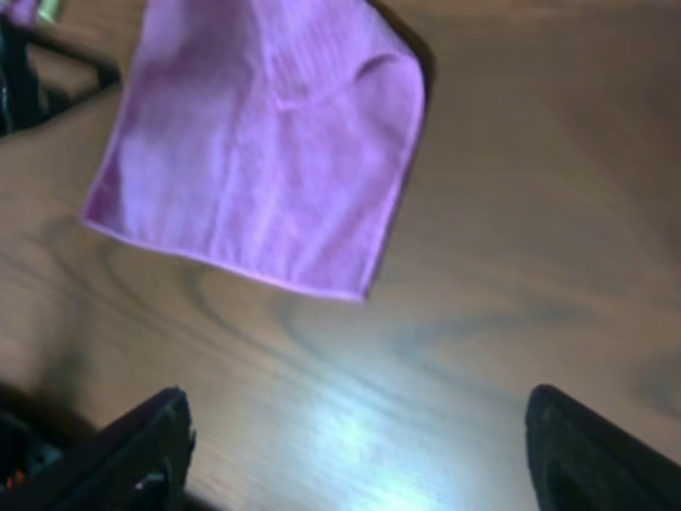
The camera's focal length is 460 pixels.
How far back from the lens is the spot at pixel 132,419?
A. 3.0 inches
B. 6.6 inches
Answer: A. 3.0 inches
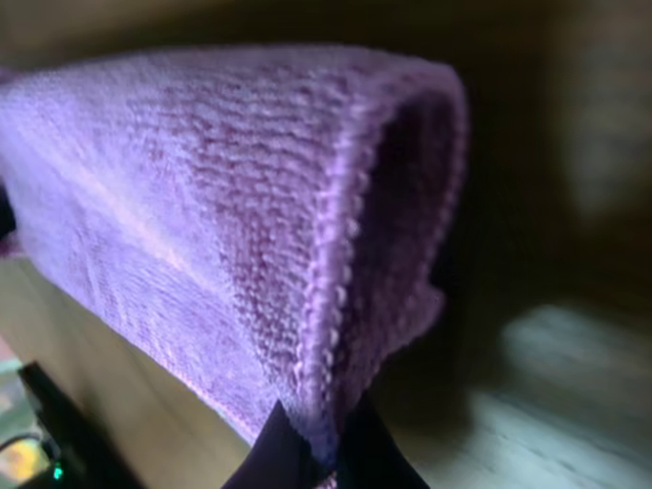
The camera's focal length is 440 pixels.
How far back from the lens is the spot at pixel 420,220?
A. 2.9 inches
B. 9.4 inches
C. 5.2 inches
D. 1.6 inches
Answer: A. 2.9 inches
